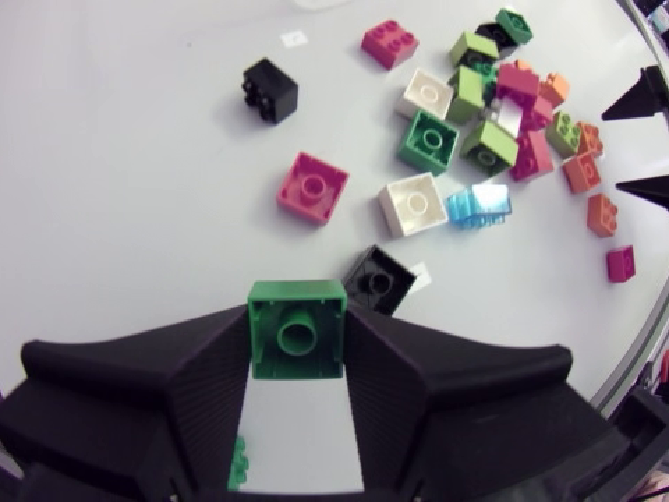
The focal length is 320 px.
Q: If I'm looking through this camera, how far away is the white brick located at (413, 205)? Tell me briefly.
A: The white brick located at (413, 205) is at a depth of 0.188 metres.
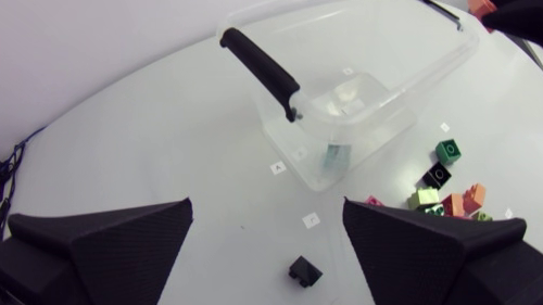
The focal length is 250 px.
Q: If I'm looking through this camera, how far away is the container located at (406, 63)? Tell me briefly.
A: The container located at (406, 63) is at a depth of 0.337 metres.
